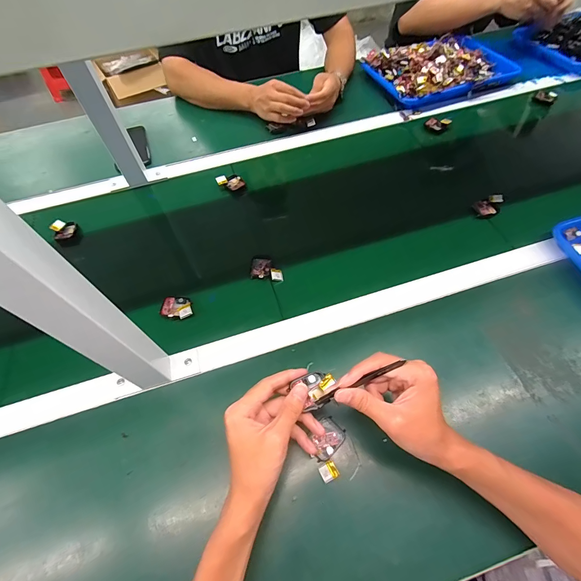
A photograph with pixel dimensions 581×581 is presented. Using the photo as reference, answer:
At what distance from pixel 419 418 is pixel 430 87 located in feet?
2.583

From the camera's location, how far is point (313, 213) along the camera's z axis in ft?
2.923

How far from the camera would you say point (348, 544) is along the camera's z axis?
34.2cm

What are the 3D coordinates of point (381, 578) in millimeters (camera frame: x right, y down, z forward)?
(94, 295, 326)

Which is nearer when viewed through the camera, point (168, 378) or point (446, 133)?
point (168, 378)

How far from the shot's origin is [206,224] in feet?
2.980

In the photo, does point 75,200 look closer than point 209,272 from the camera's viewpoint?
Yes

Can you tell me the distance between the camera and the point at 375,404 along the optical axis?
1.047ft

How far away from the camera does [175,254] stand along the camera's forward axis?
2.584 ft

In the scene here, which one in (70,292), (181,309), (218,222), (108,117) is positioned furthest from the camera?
(218,222)

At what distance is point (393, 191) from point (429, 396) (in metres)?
0.573

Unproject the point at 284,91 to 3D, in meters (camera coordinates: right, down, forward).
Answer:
(-0.013, -0.425, 0.678)

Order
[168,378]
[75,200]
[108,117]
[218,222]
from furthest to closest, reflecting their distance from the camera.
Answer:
1. [218,222]
2. [75,200]
3. [108,117]
4. [168,378]

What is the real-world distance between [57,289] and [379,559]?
1.322ft

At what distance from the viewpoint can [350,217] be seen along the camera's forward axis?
848 mm

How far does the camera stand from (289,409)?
0.329 m

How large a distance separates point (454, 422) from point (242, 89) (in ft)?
2.559

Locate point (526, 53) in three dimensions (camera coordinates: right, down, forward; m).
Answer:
(0.653, -0.656, 0.877)

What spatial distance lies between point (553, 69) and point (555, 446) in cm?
96.7

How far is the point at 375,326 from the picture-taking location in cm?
47.1

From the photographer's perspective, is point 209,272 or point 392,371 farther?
point 209,272

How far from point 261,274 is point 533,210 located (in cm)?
57.2

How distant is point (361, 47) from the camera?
1782 millimetres
